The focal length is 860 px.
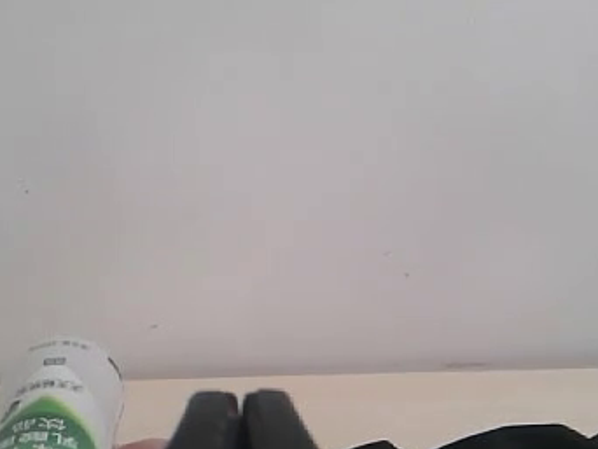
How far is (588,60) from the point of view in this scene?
673 millimetres

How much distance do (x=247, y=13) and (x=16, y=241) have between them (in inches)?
10.20

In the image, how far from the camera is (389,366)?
747 millimetres

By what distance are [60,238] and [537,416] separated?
38.9 cm

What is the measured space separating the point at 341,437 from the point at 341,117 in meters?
0.24

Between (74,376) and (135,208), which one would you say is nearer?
(74,376)

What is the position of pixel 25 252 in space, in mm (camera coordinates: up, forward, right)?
(-23, 685, -222)

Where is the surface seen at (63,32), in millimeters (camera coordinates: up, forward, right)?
(145, 638, -177)

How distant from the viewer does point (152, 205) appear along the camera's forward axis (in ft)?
2.24

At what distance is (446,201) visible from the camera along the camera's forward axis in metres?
0.70

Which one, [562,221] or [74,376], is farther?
[562,221]

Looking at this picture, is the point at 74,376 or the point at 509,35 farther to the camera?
the point at 509,35

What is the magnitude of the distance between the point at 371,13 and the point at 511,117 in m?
0.14

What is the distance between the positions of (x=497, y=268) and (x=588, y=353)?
114mm

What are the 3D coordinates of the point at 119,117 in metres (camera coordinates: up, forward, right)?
(0.083, 0.660, -0.139)

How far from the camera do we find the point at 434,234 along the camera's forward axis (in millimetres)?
711

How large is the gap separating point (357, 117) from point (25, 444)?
404 millimetres

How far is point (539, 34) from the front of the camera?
2.178ft

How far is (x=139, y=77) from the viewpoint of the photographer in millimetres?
651

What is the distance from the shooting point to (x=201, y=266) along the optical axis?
704 millimetres

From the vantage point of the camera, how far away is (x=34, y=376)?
0.39 meters
